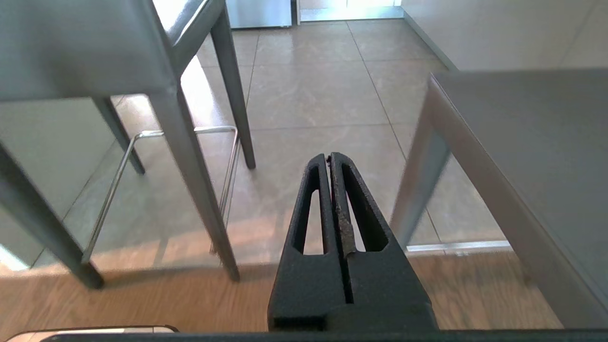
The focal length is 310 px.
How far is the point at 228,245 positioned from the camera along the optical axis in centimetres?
68.2

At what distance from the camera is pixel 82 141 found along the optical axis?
1.03 metres

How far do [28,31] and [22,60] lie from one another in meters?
0.04

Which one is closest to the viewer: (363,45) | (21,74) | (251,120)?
(21,74)

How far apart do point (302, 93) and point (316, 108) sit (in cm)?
14.2

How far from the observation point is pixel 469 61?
1.29m

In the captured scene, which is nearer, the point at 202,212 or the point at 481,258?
the point at 202,212

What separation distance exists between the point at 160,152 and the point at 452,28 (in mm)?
1427

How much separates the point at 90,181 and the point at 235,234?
586 mm

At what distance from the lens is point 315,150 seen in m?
1.16

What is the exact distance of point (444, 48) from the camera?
1.56 metres

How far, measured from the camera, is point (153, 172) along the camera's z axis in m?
1.08

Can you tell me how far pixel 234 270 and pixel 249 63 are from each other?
1.28 meters

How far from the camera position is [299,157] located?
112.5 cm

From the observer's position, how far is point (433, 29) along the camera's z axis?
166.6cm

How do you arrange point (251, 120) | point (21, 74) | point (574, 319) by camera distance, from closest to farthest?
point (574, 319) → point (21, 74) → point (251, 120)

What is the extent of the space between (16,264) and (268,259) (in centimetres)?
65.8

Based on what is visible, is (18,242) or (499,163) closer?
(499,163)

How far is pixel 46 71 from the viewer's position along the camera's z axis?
14.84 inches

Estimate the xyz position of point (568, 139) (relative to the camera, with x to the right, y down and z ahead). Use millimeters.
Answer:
(232, -28, 266)

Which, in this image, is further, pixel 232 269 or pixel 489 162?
pixel 232 269

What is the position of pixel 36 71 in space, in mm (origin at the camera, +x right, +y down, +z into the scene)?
(-339, -125, 376)

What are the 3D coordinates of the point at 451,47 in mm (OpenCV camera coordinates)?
(708, -606, 1481)
